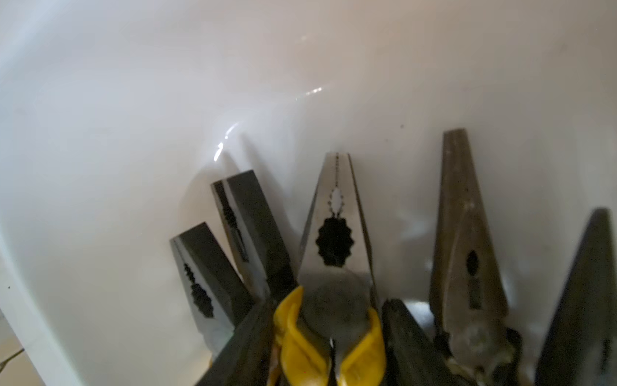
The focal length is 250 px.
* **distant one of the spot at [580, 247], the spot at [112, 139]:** the spot at [112, 139]
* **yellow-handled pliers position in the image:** [309, 359]
